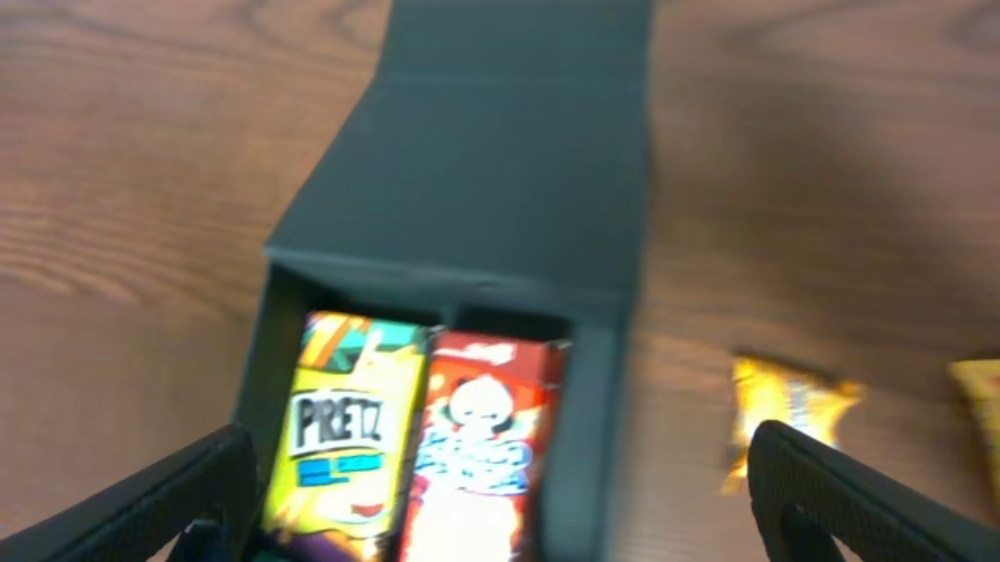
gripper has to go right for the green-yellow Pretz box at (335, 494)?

no

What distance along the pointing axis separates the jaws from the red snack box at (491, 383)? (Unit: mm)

151 millimeters

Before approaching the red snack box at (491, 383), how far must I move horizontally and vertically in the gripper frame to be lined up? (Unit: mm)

3 millimeters left and 92 millimeters down

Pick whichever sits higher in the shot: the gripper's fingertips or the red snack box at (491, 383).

the red snack box at (491, 383)

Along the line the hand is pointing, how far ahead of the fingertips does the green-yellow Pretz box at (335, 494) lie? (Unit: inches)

5.4 inches

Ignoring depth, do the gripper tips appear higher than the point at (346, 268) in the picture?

no

